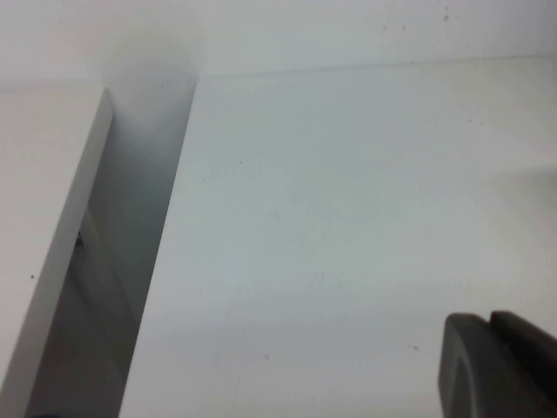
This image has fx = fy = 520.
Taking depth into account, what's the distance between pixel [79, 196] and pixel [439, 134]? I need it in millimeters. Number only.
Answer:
331
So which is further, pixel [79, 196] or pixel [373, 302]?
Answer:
pixel [79, 196]
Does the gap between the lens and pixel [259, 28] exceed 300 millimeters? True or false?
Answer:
True.
